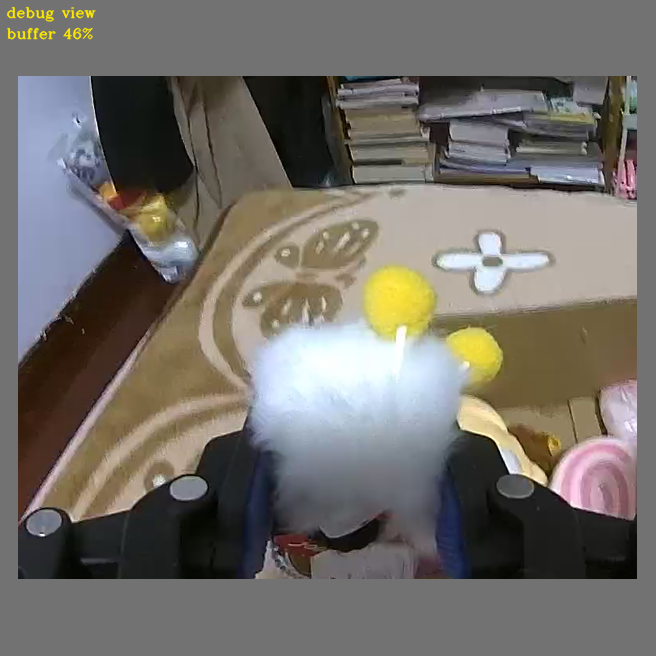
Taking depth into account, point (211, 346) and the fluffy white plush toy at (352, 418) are 40.0 centimeters apart.
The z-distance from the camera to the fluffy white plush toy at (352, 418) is 9.5 centimeters.
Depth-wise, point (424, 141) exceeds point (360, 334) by 101.1 centimeters.
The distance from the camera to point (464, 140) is 109.3 centimeters.
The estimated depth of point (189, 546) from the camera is 7.4 centimeters.
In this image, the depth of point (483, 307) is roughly 42.2 centimeters.
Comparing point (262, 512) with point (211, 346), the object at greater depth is point (211, 346).
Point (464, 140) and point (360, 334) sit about 113.5 centimeters from each other.
